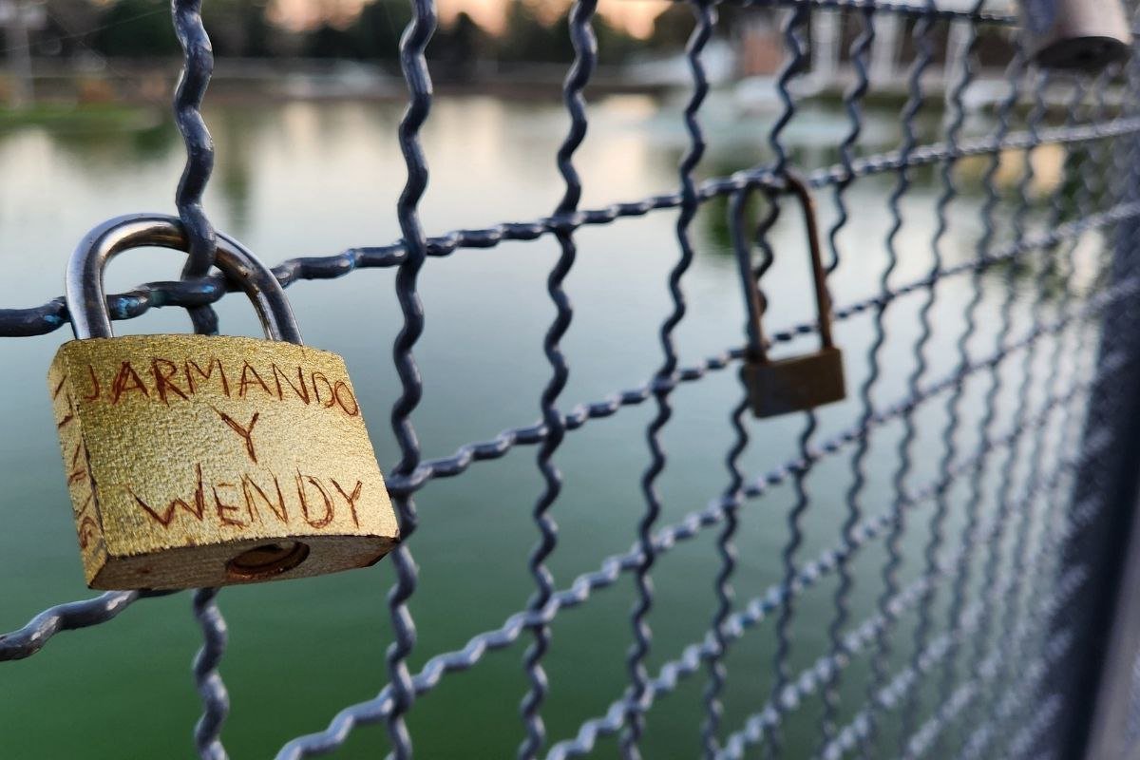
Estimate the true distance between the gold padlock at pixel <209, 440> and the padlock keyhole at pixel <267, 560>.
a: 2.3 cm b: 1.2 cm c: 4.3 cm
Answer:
a
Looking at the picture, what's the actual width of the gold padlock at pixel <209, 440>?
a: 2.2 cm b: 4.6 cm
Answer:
b
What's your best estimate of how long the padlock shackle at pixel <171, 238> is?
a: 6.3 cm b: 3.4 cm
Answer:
b
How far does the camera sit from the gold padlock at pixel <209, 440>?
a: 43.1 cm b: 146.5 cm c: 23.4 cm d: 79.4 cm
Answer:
c
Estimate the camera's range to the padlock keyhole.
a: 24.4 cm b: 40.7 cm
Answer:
a
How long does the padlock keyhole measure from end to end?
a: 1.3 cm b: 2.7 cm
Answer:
a
